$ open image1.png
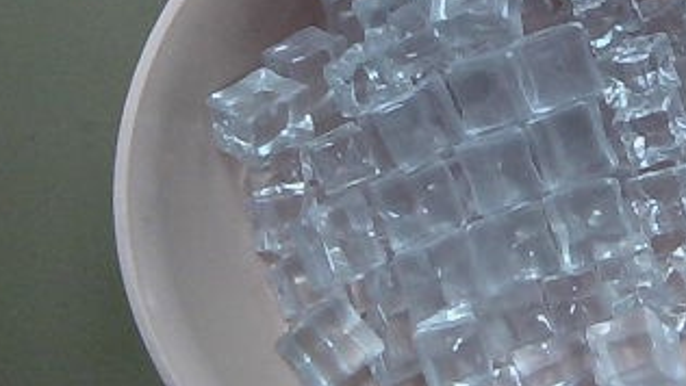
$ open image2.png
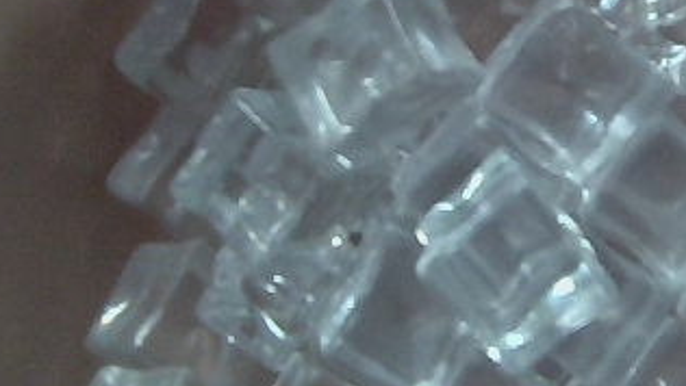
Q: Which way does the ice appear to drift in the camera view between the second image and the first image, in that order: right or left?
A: Left.
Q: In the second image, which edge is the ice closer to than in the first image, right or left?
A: Right.
